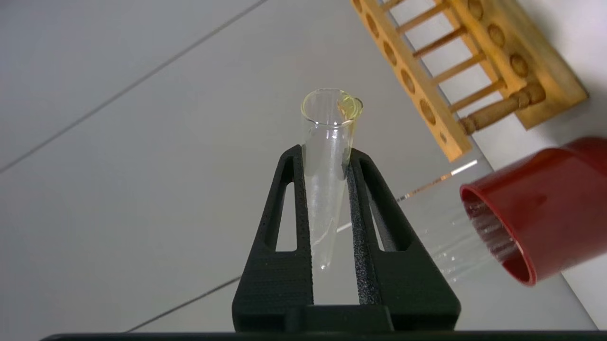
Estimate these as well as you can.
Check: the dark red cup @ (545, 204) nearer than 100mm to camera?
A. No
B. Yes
A
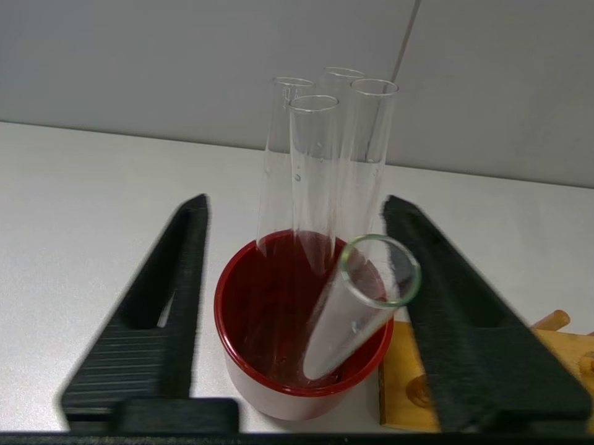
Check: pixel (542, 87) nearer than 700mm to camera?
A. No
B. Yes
B
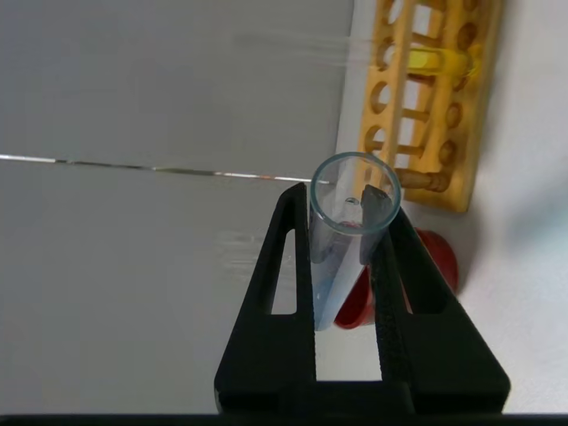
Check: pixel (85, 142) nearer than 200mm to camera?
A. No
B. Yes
A
